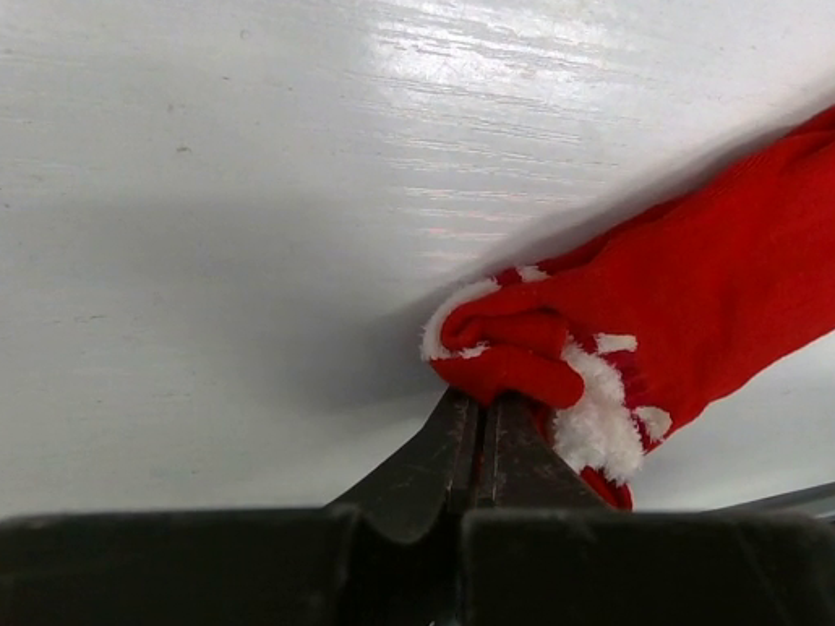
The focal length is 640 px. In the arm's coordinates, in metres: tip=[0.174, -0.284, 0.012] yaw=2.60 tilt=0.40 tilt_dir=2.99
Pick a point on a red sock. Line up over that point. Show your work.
Red sock: at (628, 331)
Going straight down, the gripper lands at: (479, 376)
Gap right in the picture ≈ 0.034 m
Gap up in the picture ≈ 0.012 m
Picture right, in the arm's axes = (cos(yaw), sin(yaw)) = (cos(2.60), sin(2.60)) = (-0.857, 0.516)
Picture up, in the arm's axes = (-sin(yaw), cos(yaw)) = (-0.516, -0.857)
Move = gap right · picture right + gap up · picture up = 0.034 · (-0.857, 0.516) + 0.012 · (-0.516, -0.857) = (-0.035, 0.007) m
Goal = tip + move = (0.174, -0.284) + (-0.035, 0.007) = (0.139, -0.277) m
Length of the move = √((-0.035)² + 0.007²) = 0.036 m
Lined up before the move (within 0.02 m)? 0.036 ≥ 0.02, so no
